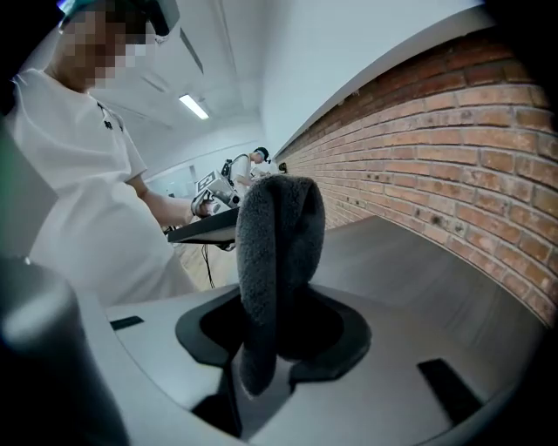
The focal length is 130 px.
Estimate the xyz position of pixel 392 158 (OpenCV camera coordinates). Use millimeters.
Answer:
(534, -289, 458)

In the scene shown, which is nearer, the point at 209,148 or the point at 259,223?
the point at 259,223

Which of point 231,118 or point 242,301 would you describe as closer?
point 242,301

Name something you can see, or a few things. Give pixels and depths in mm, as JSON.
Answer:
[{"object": "cloth", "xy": [275, 253], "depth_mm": 71}]

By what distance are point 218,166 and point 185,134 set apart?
1488 millimetres

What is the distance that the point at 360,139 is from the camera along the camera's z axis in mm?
618

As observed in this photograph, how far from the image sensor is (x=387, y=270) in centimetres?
32.7

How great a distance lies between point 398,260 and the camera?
34.1 cm

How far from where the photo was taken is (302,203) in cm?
7.8

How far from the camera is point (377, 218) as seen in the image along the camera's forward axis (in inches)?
24.76

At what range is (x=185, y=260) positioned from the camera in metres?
2.17

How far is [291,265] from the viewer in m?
0.08

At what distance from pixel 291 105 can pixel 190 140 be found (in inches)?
146.06

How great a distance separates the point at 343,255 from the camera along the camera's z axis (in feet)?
1.48

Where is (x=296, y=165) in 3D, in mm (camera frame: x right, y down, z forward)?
(304, -885, 1992)

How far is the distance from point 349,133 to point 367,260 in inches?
30.18

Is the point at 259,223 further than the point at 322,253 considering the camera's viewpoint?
No
